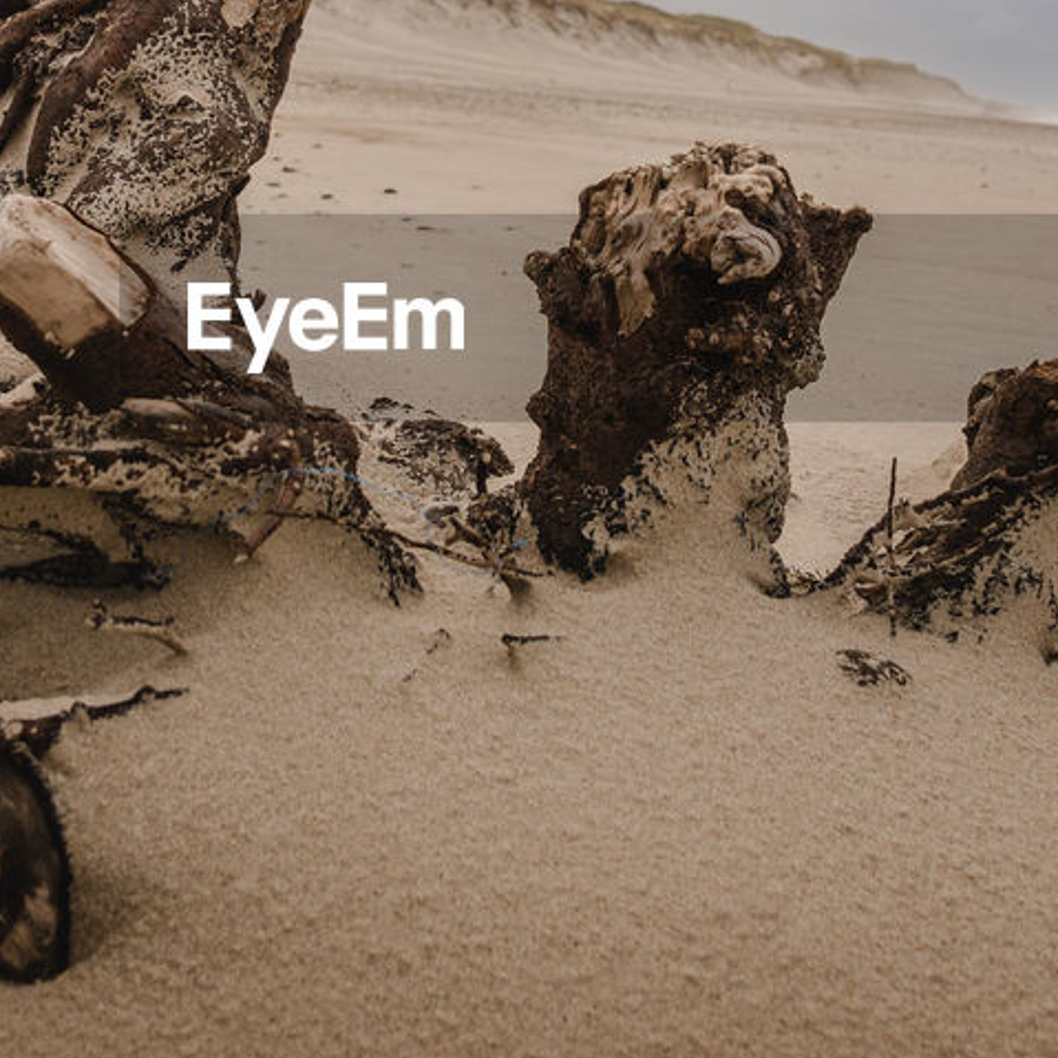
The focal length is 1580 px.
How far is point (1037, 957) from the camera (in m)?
1.121
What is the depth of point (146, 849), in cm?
111.9
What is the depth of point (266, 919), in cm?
109.9
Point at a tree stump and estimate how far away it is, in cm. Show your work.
Location: (676, 350)
Opposite edges: (586, 575), (756, 151)
Span in pixels = √((756 − 586)² + (575 − 151)²) = 457 px
Physical span ≈ 40.4 cm
Distance = focal length × physical span / span in pixels = 1580 × 40.4 / 457 = 139.7 cm
